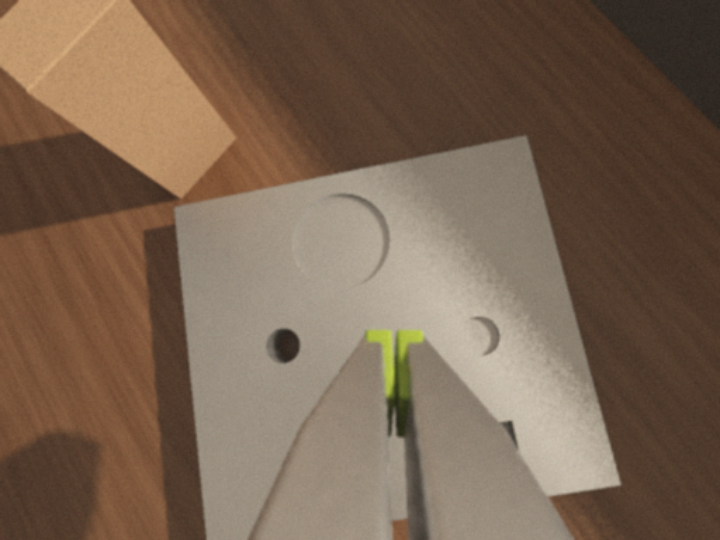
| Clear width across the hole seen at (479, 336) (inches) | 0.8 |
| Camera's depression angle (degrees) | 78 |
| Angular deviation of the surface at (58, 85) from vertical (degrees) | 0 |
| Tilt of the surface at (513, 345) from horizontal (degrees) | 0 |
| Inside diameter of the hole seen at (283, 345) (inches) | 0.7 |
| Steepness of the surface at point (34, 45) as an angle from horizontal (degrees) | 0 |
